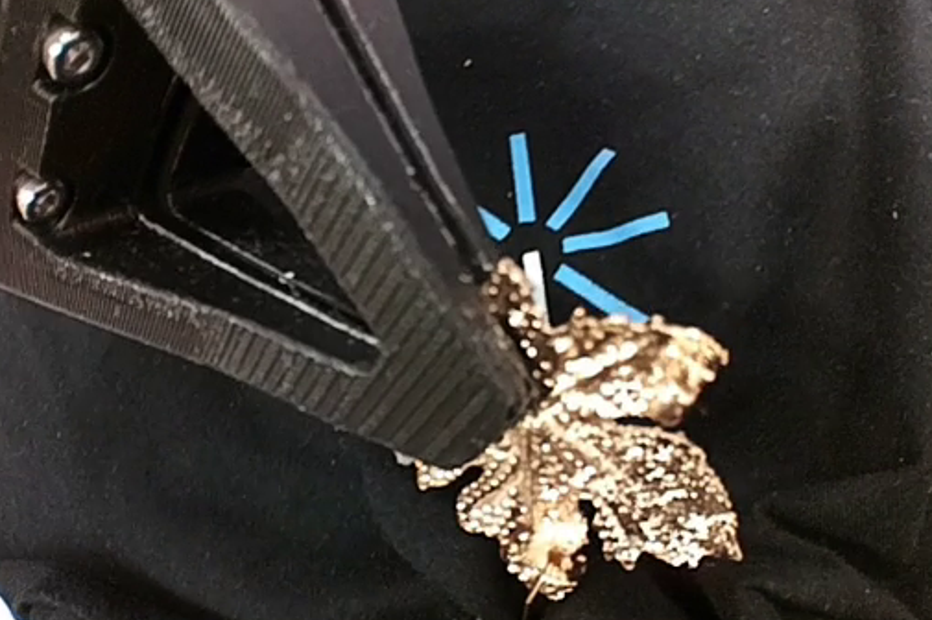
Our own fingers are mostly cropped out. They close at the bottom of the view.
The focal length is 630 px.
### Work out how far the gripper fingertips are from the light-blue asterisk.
2.8 inches

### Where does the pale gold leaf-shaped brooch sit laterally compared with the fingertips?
Right 0.3 inches

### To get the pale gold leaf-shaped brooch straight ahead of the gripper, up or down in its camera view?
Up

